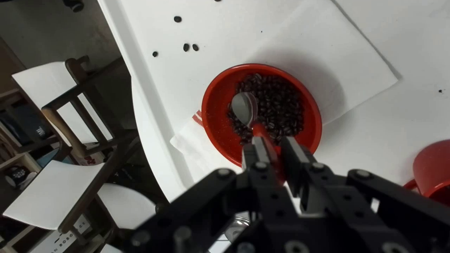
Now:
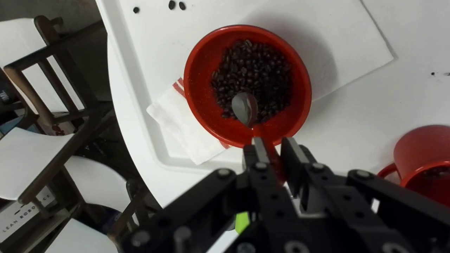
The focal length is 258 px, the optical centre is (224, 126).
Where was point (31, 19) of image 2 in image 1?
[63, 62]
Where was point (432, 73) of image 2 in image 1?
[440, 91]
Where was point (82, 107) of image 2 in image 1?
[110, 137]
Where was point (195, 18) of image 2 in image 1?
[208, 57]
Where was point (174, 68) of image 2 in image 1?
[192, 102]
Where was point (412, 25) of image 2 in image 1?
[412, 48]
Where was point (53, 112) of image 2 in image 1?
[85, 144]
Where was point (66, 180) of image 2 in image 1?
[99, 207]
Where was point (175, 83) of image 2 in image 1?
[194, 115]
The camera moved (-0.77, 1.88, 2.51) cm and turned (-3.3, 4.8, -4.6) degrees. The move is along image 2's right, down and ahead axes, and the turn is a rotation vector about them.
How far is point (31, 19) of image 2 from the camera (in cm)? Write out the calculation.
Same point in image 1: (63, 62)
Lens distortion: small
With the camera's turn undone = (63, 62) rotated by (3.3, -4.8, 4.6) degrees = (35, 27)
Parallax in y = 27 − 19 = 8 px, too small to triangulate
Depth ≈ 95.4 cm
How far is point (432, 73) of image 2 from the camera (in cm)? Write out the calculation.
Same point in image 1: (440, 91)
Lens distortion: small
With the camera's turn undone = (440, 91) rotated by (3.3, -4.8, 4.6) degrees = (409, 94)
Parallax in x = 409 − 432 = -23 px
Pixels from centre = 409 − 224 = 185 px
Depth = (focal length × move right − pixels from centre × move ahead) ÷ parallax = (258 × (-0.77) − 185 × 2.51) ÷ (-23) = (-198.66 − 464.35) ÷ (-23) = -663.01 ÷ (-23) = 28.8 cm
